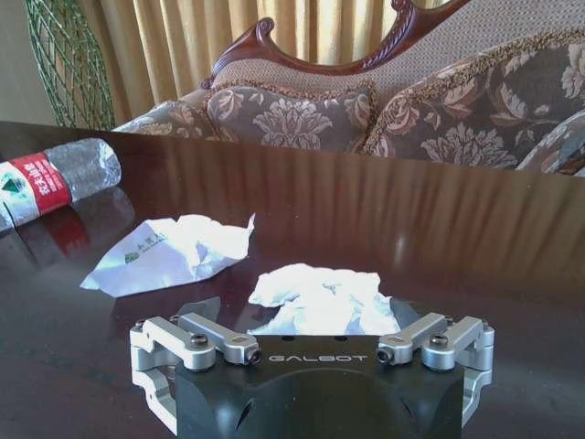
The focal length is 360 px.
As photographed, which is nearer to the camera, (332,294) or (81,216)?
(332,294)

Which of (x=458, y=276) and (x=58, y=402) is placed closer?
(x=58, y=402)

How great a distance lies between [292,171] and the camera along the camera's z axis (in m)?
0.445

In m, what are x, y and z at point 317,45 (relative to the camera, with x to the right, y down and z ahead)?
(0.167, -1.006, 2.035)

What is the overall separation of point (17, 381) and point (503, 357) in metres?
0.301

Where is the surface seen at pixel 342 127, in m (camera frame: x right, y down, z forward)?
(0.210, -0.365, 1.392)

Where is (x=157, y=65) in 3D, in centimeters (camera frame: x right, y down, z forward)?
(-87.1, -104.0, 237.1)

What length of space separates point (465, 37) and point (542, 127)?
0.444 meters

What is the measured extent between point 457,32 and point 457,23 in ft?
0.114

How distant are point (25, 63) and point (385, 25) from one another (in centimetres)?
232.2

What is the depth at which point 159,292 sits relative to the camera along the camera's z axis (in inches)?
10.95

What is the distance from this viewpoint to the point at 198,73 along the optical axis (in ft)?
7.724

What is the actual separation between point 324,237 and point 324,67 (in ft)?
4.681

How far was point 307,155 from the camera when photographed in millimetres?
481

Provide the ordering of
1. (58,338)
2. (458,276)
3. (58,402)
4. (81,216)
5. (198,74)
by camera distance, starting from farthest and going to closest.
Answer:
(198,74) > (81,216) > (458,276) > (58,338) > (58,402)

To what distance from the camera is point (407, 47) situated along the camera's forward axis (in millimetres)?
1429

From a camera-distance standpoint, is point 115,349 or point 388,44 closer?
point 115,349

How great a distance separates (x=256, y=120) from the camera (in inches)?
57.36

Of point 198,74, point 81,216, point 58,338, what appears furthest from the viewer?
point 198,74

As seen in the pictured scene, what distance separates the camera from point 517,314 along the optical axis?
24.9 centimetres

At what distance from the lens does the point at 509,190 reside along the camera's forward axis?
1.276 feet

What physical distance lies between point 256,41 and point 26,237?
4.945ft

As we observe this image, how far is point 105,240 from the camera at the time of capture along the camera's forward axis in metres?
0.338
